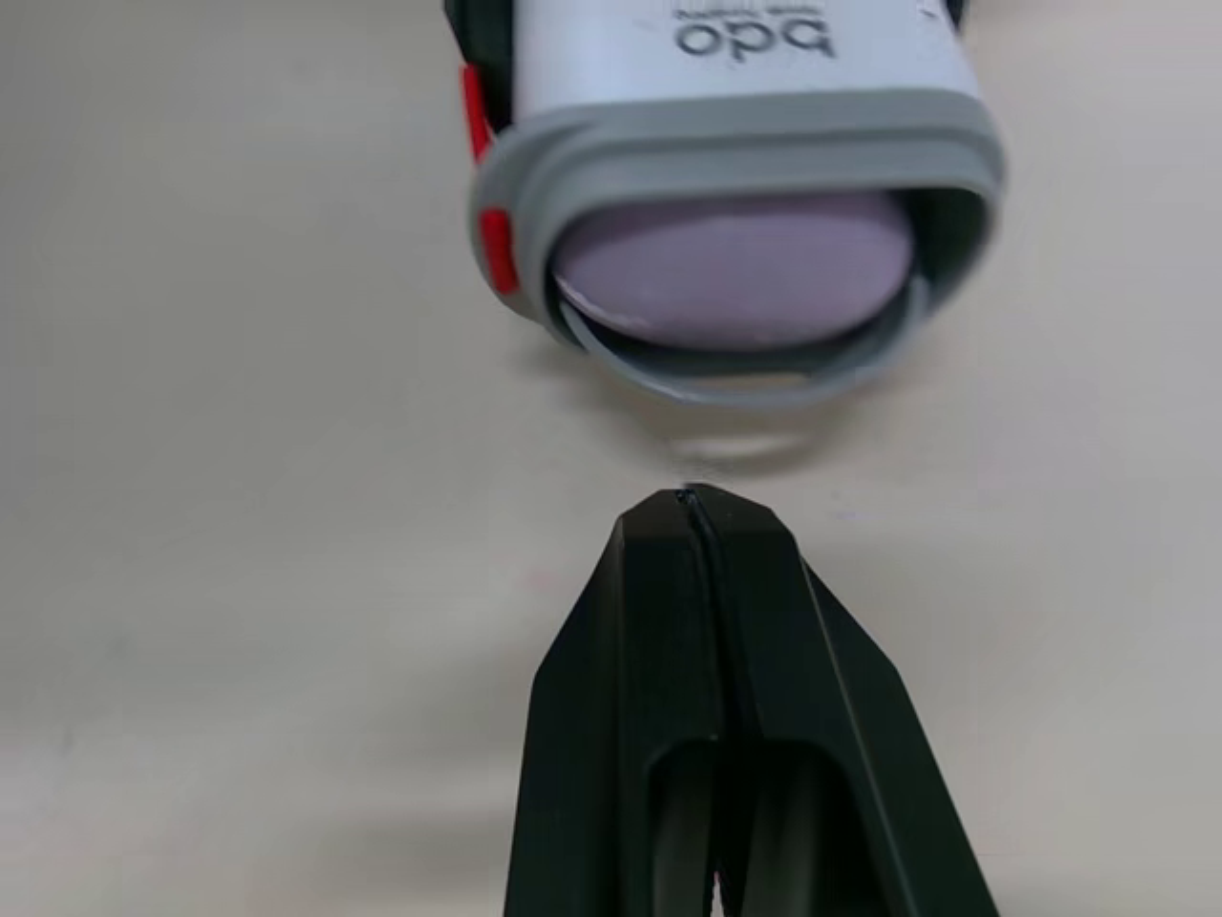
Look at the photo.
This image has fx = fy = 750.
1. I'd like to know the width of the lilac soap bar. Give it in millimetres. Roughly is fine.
20
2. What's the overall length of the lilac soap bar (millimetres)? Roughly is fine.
48
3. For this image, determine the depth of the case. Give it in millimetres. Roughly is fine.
94
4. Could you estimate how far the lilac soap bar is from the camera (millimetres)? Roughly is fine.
98
